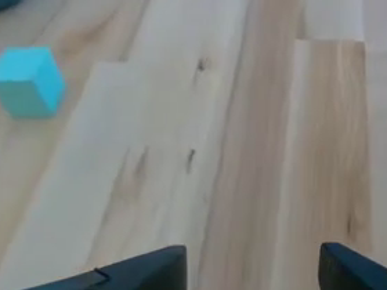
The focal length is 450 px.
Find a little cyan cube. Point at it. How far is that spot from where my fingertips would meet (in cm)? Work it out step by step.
Where the fingertips would meet: at (251, 265), depth ≈ 11.0 cm
Little cyan cube: at (26, 80), depth ≈ 25.3 cm
Forward = object depth - fingertip depth = 25.3 - 11.0 = 14.3 cm
Right of the fingertips ≈ -11.4 cm
Down from the fingertips ≈ -8.0 cm
Straight-line distance = √(forward² + right² + down²) = √(14.3² + (-11.4)² + (-8.0)²) = 20.0 cm
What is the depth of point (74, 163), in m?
0.251
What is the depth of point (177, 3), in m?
0.333
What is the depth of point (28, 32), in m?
0.331
